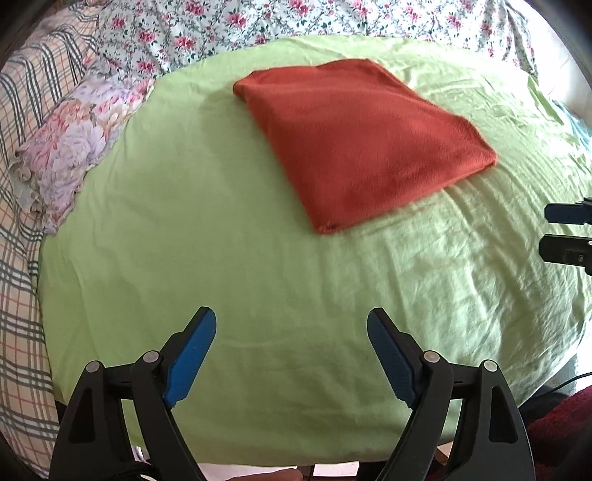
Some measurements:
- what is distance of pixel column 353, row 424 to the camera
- About 123 millimetres
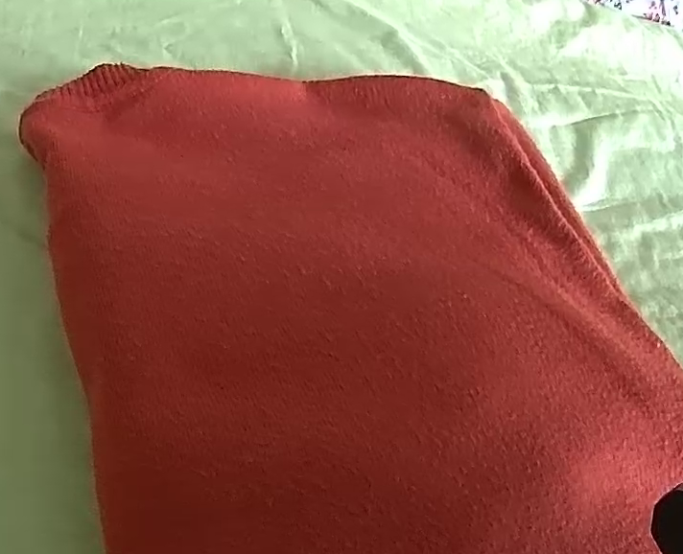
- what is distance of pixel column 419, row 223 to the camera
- About 243 millimetres
